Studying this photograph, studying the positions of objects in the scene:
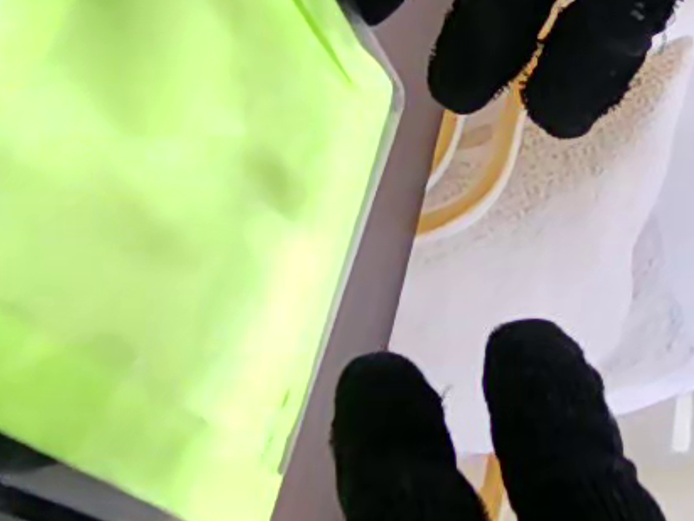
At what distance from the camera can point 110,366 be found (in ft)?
0.48

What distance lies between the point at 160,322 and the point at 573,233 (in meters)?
0.29

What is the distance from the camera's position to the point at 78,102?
0.14 m

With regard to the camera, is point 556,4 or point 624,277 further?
point 624,277

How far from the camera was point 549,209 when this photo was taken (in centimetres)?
42.7

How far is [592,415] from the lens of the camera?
0.394 ft

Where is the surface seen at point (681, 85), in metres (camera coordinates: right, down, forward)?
(0.161, -0.084, 0.424)

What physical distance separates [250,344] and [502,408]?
6.4 centimetres

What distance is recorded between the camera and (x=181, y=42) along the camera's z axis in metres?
0.16

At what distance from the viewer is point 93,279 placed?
14.2cm

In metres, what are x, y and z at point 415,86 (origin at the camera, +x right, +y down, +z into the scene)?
(0.035, -0.087, 0.452)

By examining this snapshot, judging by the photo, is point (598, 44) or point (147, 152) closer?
point (147, 152)

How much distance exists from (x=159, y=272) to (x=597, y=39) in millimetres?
102

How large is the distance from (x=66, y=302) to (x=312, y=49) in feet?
0.29

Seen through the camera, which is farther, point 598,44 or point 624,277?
point 624,277

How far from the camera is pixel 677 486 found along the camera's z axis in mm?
353

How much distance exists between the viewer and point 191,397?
0.538ft

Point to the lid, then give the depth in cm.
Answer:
(96, 137), 14.3 cm
